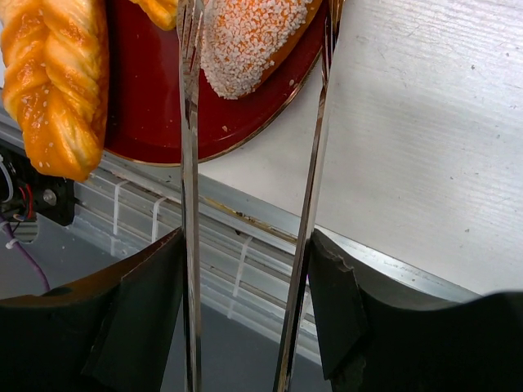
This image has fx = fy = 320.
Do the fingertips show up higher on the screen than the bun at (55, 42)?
No.
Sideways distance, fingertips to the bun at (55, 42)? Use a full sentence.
Relative to the jaws, the side-to-side position of the bun at (55, 42) is 0.144m left.
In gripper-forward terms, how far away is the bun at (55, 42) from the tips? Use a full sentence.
Counting only the direction the gripper points, the bun at (55, 42) is ahead of the jaw tips by 0.150m.
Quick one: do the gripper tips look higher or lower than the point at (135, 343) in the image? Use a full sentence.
The gripper tips are higher in the image.
